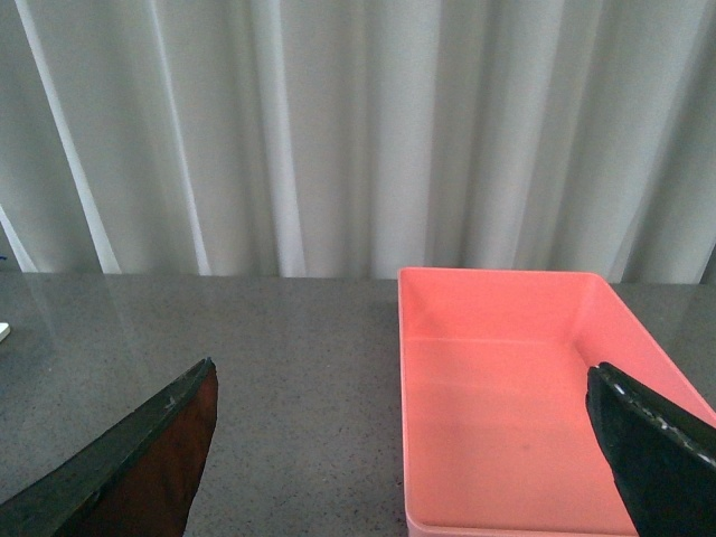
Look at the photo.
- Check the distance from my fingertips to the bin at (x=503, y=391). A rough figure will do.
- ~44 cm
